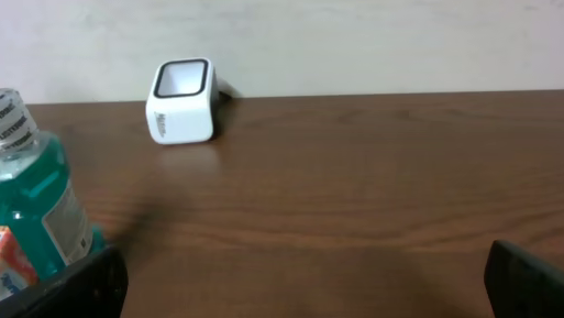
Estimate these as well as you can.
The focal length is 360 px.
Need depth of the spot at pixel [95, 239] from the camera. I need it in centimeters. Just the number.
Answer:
33.8
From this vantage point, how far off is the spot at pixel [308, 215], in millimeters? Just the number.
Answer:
361
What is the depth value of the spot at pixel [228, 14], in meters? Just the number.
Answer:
0.555
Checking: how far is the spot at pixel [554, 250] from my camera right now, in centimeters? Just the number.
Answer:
29.5
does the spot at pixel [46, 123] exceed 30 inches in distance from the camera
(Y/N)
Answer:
N
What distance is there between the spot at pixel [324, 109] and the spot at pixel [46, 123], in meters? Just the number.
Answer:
0.464
